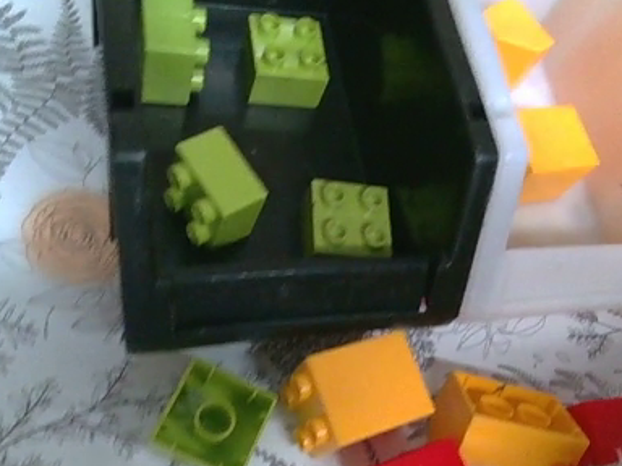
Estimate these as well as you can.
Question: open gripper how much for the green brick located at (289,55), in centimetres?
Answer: 3.2

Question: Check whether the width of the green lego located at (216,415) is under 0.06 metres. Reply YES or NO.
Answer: YES

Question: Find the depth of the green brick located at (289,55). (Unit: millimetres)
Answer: 265

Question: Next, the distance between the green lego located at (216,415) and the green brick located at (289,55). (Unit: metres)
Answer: 0.155

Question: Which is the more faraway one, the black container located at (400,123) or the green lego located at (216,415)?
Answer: black container

